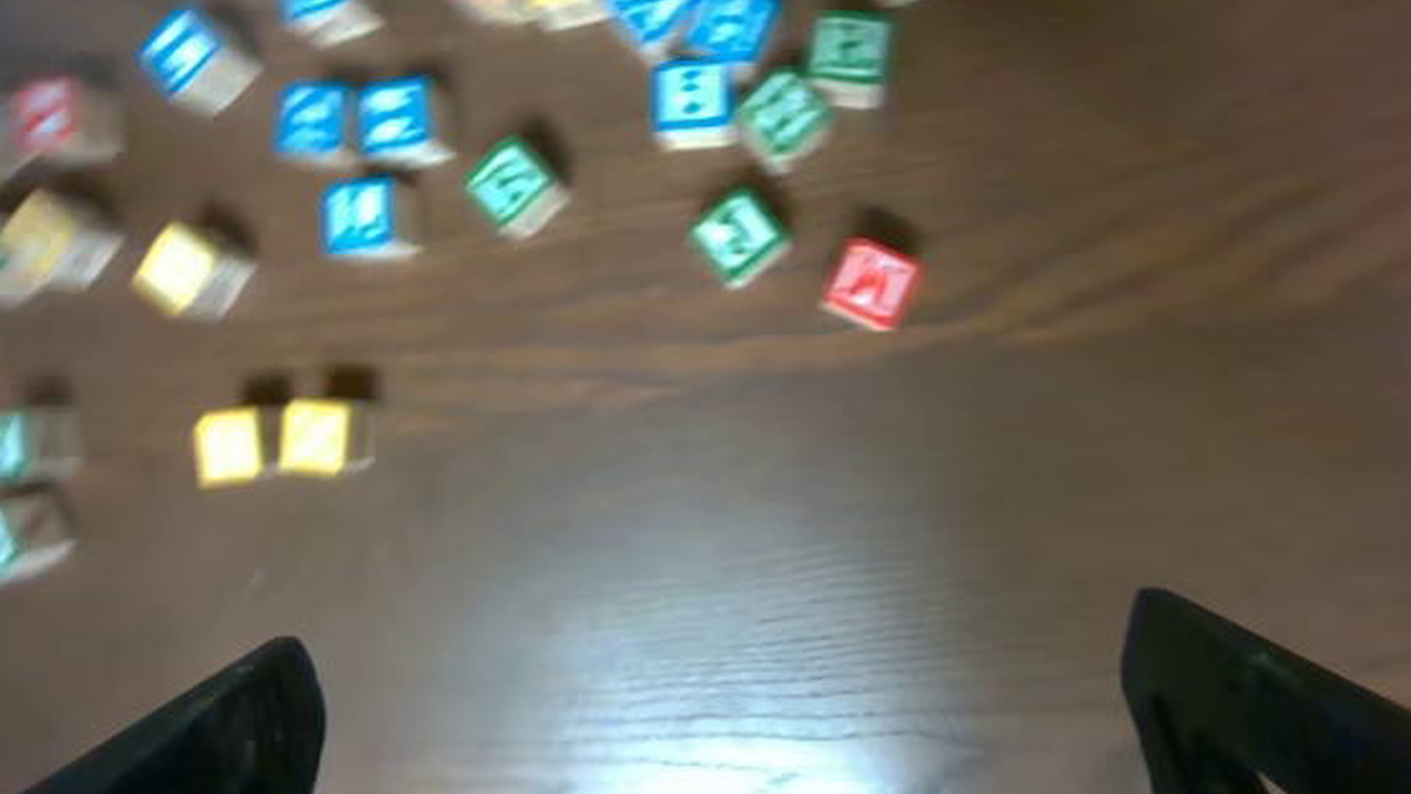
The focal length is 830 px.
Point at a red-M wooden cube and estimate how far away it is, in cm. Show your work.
Position in the image: (866, 295)
Endpoints: (856, 320), (889, 249)
Size in pixels = √((889 - 856)² + (320 - 249)²) = 78 px
Actual size ≈ 3.2 cm
Distance = focal length · actual size / size in pixels = 830 · 3.2 / 78 = 34.1 cm
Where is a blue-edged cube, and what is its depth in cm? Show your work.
Position in the image: (364, 204)
Endpoints: (322, 224), (413, 215)
Size in pixels = √((413 - 322)² + (224 - 215)²) = 91 px
Actual size ≈ 4.0 cm
Distance = focal length · actual size / size in pixels = 830 · 4.0 / 91 = 36.5 cm
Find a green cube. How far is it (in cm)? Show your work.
Position in the image: (742, 242)
Endpoints: (715, 208), (763, 268)
Size in pixels = √((763 - 715)² + (268 - 208)²) = 77 px
Actual size ≈ 3.3 cm
Distance = focal length · actual size / size in pixels = 830 · 3.3 / 77 = 35.6 cm
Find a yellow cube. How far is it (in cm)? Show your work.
Position in the image: (229, 452)
Endpoints: (226, 412), (233, 483)
Size in pixels = √((233 - 226)² + (483 - 412)²) = 71 px
Actual size ≈ 3.3 cm
Distance = focal length · actual size / size in pixels = 830 · 3.3 / 71 = 38.6 cm
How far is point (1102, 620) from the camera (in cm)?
35.9
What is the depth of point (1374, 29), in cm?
34.3
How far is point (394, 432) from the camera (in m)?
0.40
